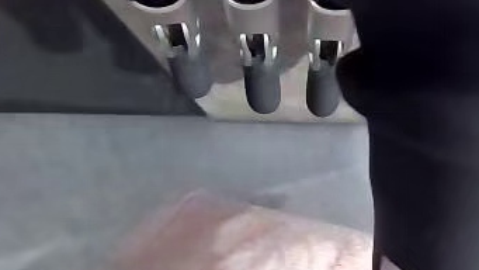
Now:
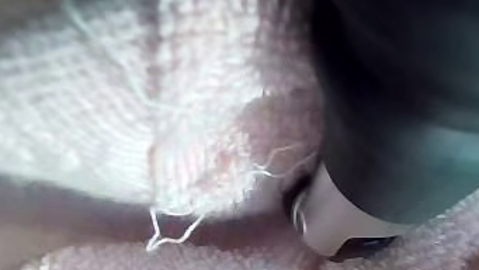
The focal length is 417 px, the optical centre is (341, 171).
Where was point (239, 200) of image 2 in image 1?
out of view
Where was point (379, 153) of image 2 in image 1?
moved
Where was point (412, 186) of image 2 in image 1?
moved
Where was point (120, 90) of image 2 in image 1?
out of view
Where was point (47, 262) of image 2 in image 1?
out of view
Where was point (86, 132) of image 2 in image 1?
out of view
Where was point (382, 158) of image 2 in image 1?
moved
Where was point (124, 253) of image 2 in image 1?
out of view
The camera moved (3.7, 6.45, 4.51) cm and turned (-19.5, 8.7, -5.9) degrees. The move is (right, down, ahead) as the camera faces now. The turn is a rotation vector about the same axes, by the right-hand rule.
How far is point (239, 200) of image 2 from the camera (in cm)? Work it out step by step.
Match in image 1: out of view, so can't triangulate
Depth by eye ≈ 8.7 cm
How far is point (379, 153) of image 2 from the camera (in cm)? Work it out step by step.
Match in image 1: it moved, so can't triangulate
Depth by eye ≈ 6.3 cm
